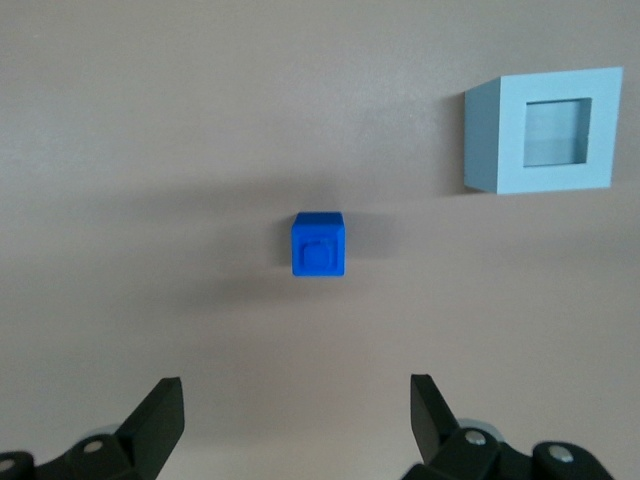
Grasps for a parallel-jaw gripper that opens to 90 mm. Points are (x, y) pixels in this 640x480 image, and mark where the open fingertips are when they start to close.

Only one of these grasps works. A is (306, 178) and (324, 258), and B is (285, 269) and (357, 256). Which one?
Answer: B

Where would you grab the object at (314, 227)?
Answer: [[281, 243], [355, 243]]

